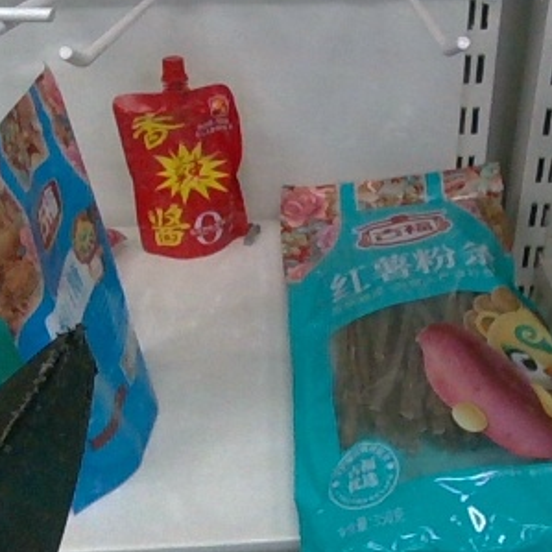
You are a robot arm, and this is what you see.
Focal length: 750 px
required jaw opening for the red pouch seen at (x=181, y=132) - 9.4 centimeters
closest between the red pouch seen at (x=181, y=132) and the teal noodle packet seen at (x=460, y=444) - the teal noodle packet
